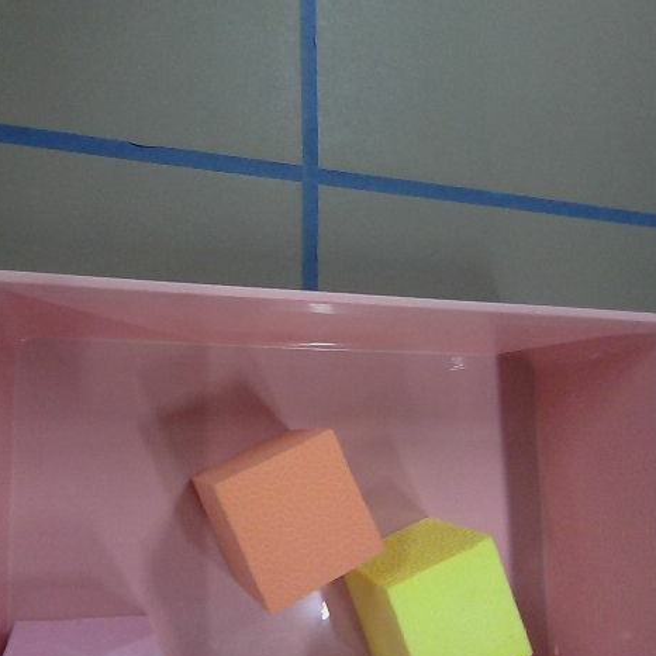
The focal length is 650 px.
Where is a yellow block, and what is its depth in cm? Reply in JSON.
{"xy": [432, 598], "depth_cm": 30.8}
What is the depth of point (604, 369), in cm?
36.2
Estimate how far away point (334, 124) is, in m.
0.393
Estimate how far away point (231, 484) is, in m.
0.287
